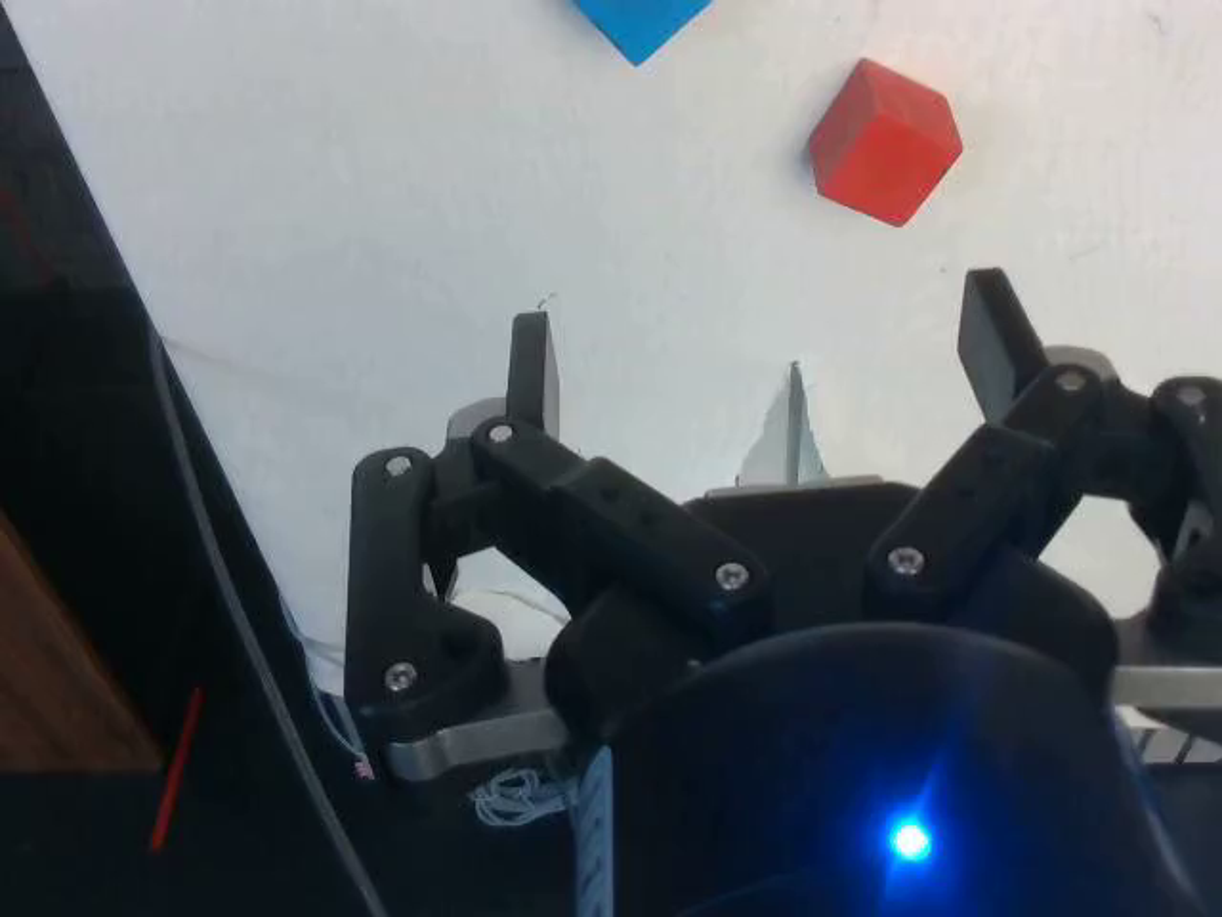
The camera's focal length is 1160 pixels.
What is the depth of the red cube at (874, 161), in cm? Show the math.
True span ~ 6.6 cm
Edges: (847, 206), (922, 86)
Apparent span = sqrt((922 - 847)**2 + (206 - 86)**2) = 142 px
Depth = focal length * true span / apparent span = 1160 * 6.6 / 142 = 53.9 cm
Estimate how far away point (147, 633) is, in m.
1.278
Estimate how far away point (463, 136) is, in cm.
59.7
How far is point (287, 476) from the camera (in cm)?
79.2
